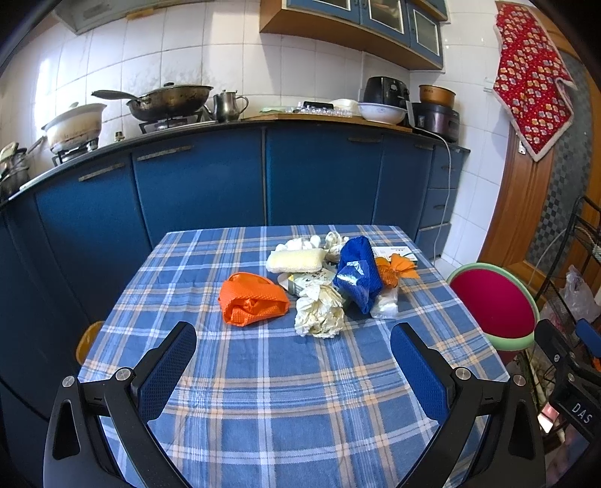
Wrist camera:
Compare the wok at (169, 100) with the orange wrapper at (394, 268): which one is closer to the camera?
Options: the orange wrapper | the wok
the orange wrapper
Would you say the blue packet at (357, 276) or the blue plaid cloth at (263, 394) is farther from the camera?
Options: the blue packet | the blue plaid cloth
the blue packet
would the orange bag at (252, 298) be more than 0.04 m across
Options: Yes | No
Yes
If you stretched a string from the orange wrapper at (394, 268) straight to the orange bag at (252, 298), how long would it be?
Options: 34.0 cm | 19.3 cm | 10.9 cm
19.3 cm
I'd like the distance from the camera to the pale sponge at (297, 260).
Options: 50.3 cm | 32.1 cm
32.1 cm
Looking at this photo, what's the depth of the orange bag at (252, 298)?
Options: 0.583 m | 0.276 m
0.276 m
